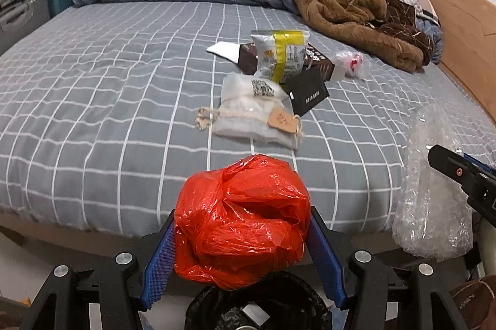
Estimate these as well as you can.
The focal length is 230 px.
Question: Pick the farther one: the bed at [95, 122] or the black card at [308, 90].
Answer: The black card

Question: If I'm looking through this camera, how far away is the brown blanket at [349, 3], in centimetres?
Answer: 64.5 cm

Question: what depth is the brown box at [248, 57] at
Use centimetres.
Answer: 35.3 cm

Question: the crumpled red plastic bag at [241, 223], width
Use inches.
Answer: 2.5 in

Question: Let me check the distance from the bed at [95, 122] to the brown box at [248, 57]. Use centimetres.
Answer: 25.5 cm

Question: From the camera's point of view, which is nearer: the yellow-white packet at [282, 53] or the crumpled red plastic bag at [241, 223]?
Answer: The crumpled red plastic bag

